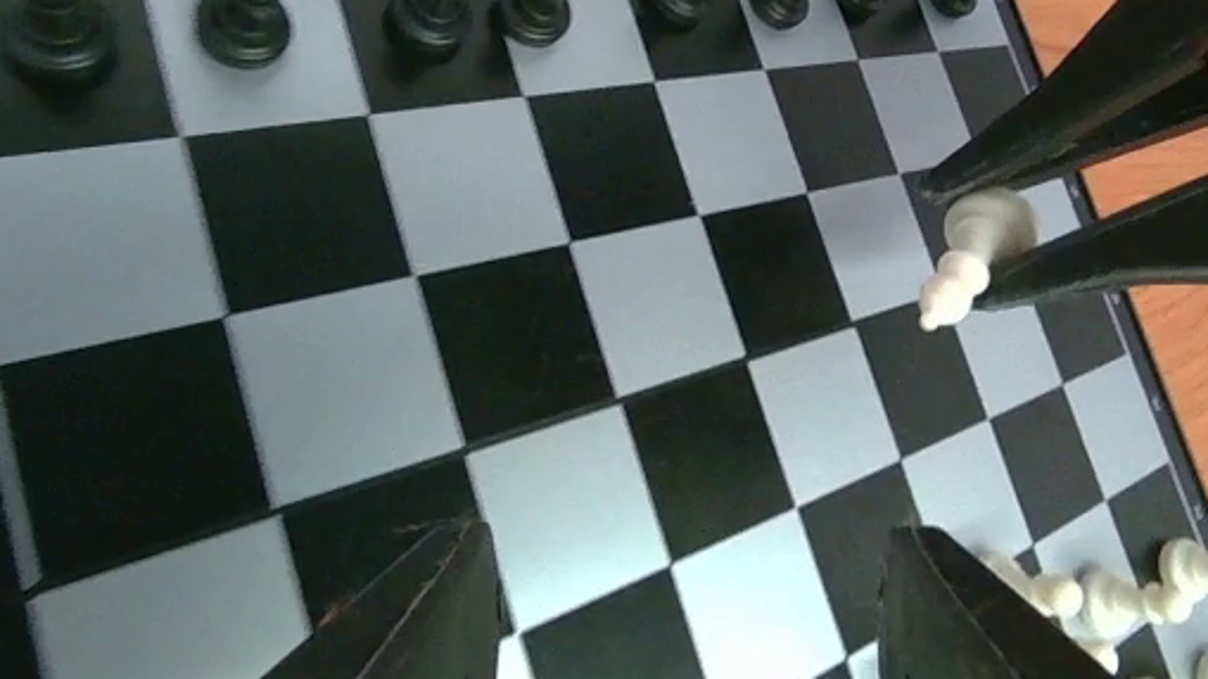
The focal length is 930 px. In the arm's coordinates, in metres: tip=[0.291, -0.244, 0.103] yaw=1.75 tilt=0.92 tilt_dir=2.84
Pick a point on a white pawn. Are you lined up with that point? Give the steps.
White pawn: at (990, 224)
Where the gripper would land, going straight down: (459, 587)
Offset right in the image ≈ 0.090 m
Offset up in the image ≈ 0.068 m
Image right, in the arm's axes = (cos(yaw), sin(yaw)) = (cos(1.75), sin(1.75)) = (-0.178, 0.984)
Image up, in the arm's axes = (-sin(yaw), cos(yaw)) = (-0.984, -0.178)
Move = offset right * image right + offset up * image up = 0.090 * (-0.178, 0.984) + 0.068 * (-0.984, -0.178) = (-0.083, 0.076) m
Target = tip + move = (0.291, -0.244) + (-0.083, 0.076) = (0.208, -0.168) m
Distance to move = sqrt((-0.083)^2 + 0.076^2) = 0.113 m
Lined up (within 0.02 m)? 0.113 >= 0.02, so no
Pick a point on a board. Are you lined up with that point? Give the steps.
Board: at (321, 305)
Where the gripper would land, going straight down: (459, 587)
Offset right in the image ≈ -0.028 m
Offset up in the image ≈ 0.045 m
Image right, in the arm's axes = (cos(yaw), sin(yaw)) = (cos(1.75), sin(1.75)) = (-0.178, 0.984)
Image up, in the arm's axes = (-sin(yaw), cos(yaw)) = (-0.984, -0.178)
Move = offset right * image right + offset up * image up = -0.028 * (-0.178, 0.984) + 0.045 * (-0.984, -0.178) = (-0.039, -0.036) m
Target = tip + move = (0.291, -0.244) + (-0.039, -0.036) = (0.252, -0.280) m
Distance to move = sqrt((-0.039)^2 + (-0.036)^2) = 0.053 m
Lined up (within 0.02 m)? 0.053 >= 0.02, so no
